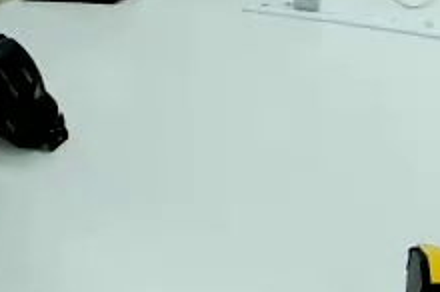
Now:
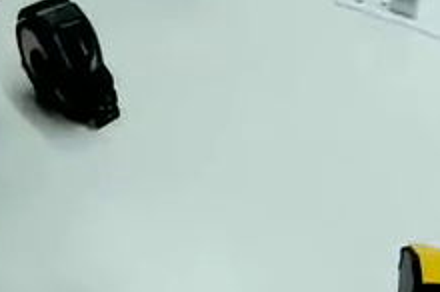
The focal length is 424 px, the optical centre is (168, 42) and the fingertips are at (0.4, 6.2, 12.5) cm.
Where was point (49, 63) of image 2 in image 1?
out of view
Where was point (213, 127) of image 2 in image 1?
[157, 132]
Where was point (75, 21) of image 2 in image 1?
[15, 54]
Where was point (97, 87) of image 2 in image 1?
[43, 113]
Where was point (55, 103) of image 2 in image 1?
[6, 134]
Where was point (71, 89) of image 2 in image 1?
[19, 118]
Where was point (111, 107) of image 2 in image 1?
[60, 129]
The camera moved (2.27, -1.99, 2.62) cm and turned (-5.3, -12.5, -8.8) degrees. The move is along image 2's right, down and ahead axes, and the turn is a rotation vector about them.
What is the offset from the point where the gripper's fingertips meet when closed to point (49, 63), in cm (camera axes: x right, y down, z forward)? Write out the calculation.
In image 1: out of view, so can't triangulate
Estimated depth ≈ 31.9 cm
Right of the camera ≈ -9.2 cm
Down from the camera ≈ 1.6 cm
From the fingertips = (right, down, depth) - fingertips = (-9.2, 1.6, 31.9) - (0.4, 6.2, 12.5) = (-9.6, -4.6, 19.4) cm
Between the fingers? no
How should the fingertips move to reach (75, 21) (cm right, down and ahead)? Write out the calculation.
In image 1: (15, 54)
Lens distortion: too large to triangulate
Estimated depth ≈ 31.8 cm
Right of the camera = (x - centre x) * depth / focal length = (75 - 168) * 31.8 / 424 = -7.0 cm
Down from the camera = (y - centre y) * depth / focal length = (21 - 42) * 31.8 / 424 = -1.6 cm
From the fingertips = (right, down, depth) - fingertips = (-7.0, -1.6, 31.8) - (0.4, 6.2, 12.5) = (-7.4, -7.8, 19.3) cm
Between the fingers? no
